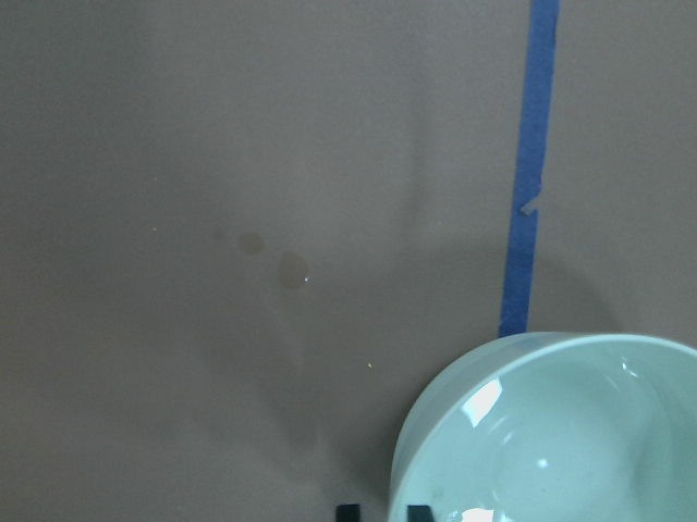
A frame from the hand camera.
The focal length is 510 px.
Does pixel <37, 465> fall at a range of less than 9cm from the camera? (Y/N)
N
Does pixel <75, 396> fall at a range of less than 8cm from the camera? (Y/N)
N
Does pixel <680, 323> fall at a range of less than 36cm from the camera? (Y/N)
Y
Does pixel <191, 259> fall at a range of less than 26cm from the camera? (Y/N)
Y
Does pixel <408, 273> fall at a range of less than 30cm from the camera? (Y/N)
Y
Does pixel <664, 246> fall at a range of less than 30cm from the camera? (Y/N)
Y
